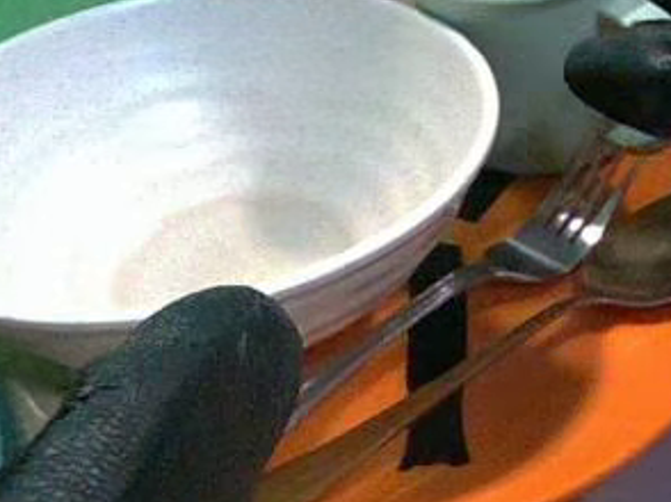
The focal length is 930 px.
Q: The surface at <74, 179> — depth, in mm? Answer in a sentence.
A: The distance from the camera to the surface at <74, 179> is 297 mm.
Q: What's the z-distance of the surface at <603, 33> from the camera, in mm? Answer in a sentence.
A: The distance between the camera and the surface at <603, 33> comes out to 261 mm.
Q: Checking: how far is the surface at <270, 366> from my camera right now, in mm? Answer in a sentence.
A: The camera is separated from the surface at <270, 366> by 95 mm.
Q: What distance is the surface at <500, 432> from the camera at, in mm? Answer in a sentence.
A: The surface at <500, 432> has a depth from the camera of 236 mm.
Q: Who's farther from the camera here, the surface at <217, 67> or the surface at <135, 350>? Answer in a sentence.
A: Comparing how far the surface at <217, 67> and the surface at <135, 350> are from the camera, the farther is the surface at <217, 67>.
